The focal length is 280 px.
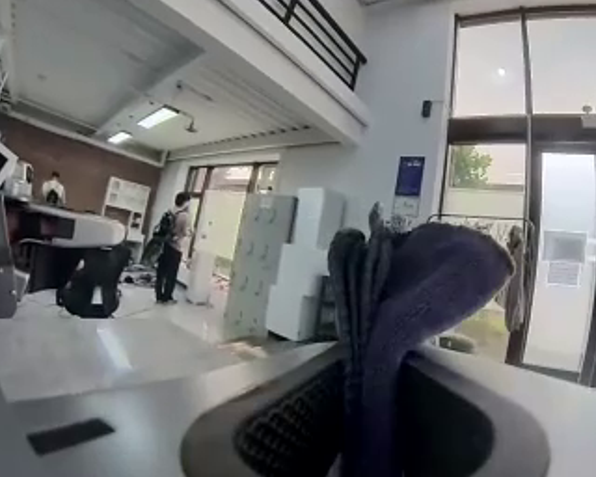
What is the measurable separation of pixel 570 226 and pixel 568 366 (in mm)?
1340

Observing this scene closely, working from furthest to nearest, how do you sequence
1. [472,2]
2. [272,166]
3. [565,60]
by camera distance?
[272,166], [472,2], [565,60]

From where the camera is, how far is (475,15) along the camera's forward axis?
252.5 centimetres

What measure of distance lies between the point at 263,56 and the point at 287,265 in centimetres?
204.4

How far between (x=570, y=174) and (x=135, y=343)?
3312 millimetres

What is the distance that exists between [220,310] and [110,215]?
3.341 meters

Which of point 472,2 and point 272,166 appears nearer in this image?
point 472,2

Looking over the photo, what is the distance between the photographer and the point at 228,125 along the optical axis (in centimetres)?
433.4

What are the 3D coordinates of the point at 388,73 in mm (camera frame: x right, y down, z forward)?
(1065, -2094, 3081)

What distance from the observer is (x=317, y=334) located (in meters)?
3.029

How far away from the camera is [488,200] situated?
2.407m

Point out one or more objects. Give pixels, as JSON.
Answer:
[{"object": "cloth", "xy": [386, 336]}]

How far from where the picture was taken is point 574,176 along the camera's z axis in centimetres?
182.2

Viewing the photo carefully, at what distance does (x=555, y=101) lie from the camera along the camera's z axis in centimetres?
190.6

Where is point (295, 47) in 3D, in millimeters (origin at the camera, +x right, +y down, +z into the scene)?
(-97, -1659, 2194)

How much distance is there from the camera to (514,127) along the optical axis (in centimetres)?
220.5

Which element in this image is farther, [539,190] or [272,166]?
[272,166]

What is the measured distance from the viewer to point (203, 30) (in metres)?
1.750
